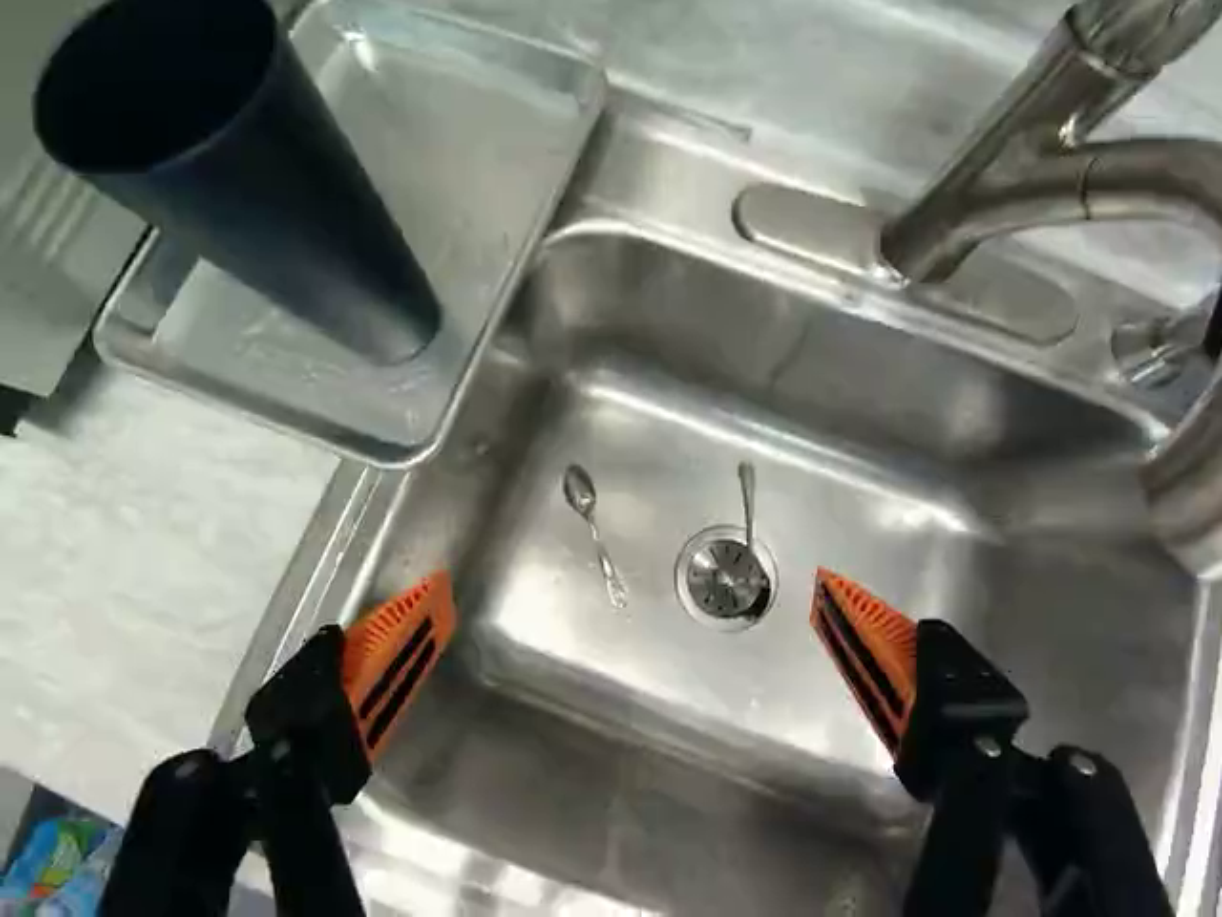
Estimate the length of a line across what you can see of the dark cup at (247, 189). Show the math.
Real span ≈ 8.0 cm
Opposite edges: (203, 257), (315, 86)
Span in the image = √((315 − 203)² + (257 − 86)²) = 204 px
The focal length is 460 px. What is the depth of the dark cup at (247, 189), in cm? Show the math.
Depth = focal length × real span / span in the image = 460 × 8.0 / 204 = 18.0 cm
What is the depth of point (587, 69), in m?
0.32
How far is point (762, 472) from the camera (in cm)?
51.5
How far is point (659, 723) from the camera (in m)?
0.46
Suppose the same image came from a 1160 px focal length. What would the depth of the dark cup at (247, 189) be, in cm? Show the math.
Depth = focal length × real span / span in the image = 1160 × 8.0 / 204 = 45.5 cm
